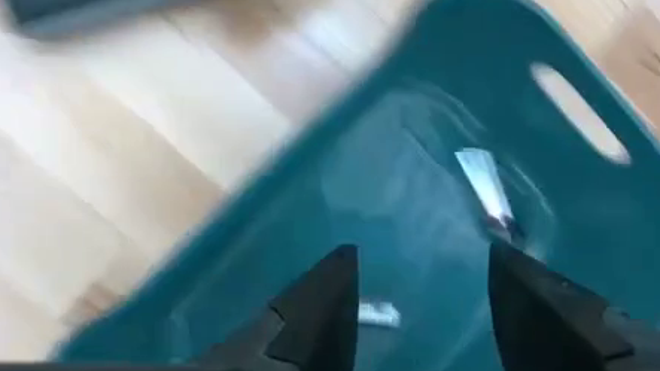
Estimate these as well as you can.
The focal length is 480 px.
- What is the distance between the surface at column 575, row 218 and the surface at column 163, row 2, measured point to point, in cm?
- approx 20.3 centimeters
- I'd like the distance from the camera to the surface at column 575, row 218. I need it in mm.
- Its depth is about 207 millimeters.
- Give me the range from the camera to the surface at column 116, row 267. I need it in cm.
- Around 21.8 centimeters.
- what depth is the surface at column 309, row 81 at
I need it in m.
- Estimated at 0.224 meters.
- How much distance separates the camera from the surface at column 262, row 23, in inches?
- I'd say 8.7 inches.
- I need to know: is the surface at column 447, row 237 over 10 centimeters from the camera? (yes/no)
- Yes
